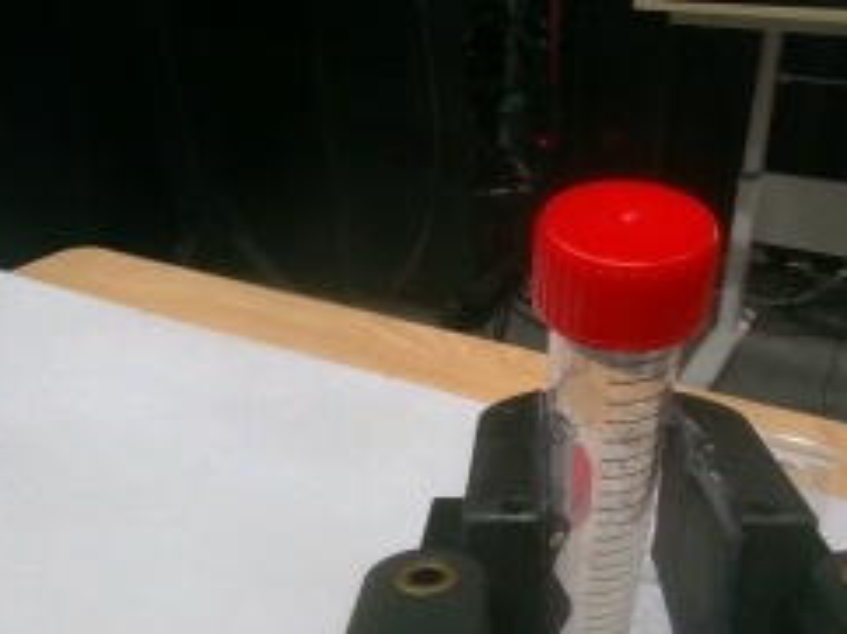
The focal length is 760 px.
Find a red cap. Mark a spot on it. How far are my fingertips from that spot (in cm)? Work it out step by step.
Where the fingertips would meet: pixel (590, 463), depth ~ 11.2 cm
Red cap: pixel (624, 264), depth ~ 6.6 cm
Ahead = object depth - fingertip depth = 6.6 - 11.2 = -4.6 cm
Right of the fingertips ~ -0.1 cm
Down from the fingertips ~ -2.0 cm
Total distance = sqrt(ahead**2 + right**2 + down**2) = sqrt((-4.6)**2 + (-0.1)**2 + (-2.0)**2) = 5.0 cm
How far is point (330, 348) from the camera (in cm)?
51.1
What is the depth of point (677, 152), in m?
1.82
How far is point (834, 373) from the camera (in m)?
1.65
